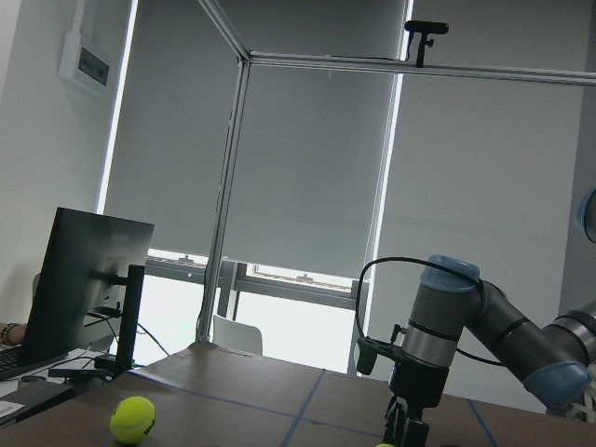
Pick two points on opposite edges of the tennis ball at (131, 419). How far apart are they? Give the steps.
Actual size: about 6.2 cm
Endpoints: (114, 411), (151, 429)
Apparent size = sqrt((151 - 114)^2 + (429 - 411)^2) = 41 px
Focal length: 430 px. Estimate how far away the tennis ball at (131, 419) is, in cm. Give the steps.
Depth = focal length * actual size / apparent size = 430 * 6.2 / 41 = 65.0 cm
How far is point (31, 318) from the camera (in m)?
0.824
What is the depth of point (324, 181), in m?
2.563
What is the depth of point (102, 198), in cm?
270.1
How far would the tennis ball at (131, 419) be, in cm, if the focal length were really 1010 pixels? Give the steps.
Depth = focal length * actual size / apparent size = 1010 * 6.2 / 41 = 152.7 cm
